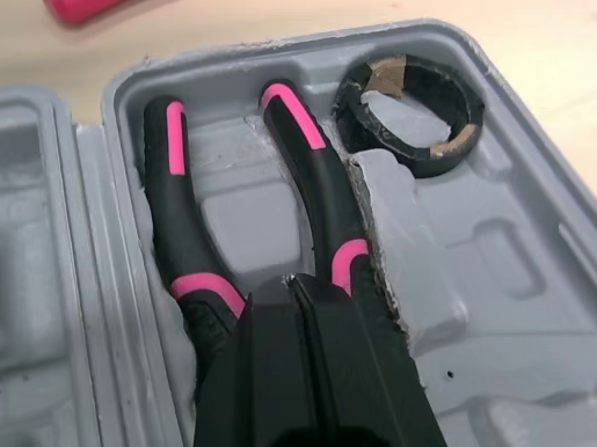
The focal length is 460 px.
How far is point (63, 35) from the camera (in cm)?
17.0
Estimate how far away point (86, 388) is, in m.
0.095
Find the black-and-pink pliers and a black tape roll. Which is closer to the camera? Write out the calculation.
Black-and-pink pliers: at (195, 273), depth ≈ 10.7 cm
Black tape roll: at (430, 82), depth ≈ 14.8 cm
Depths: 10.7 < 14.8
Closer to the camera: black-and-pink pliers
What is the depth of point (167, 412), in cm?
9.5
